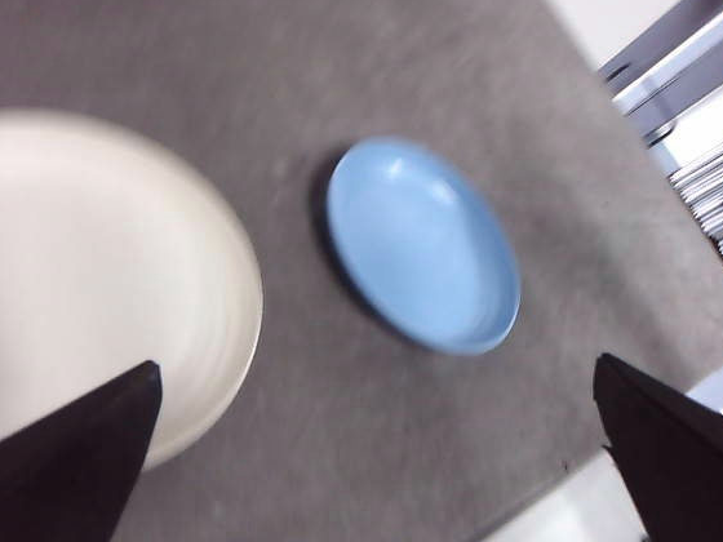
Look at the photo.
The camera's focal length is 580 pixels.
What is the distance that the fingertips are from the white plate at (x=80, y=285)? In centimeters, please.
25.5 cm
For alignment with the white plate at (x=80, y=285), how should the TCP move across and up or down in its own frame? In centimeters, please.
left by 16.3 cm, down by 6.8 cm
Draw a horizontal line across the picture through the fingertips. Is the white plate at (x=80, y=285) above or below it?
above
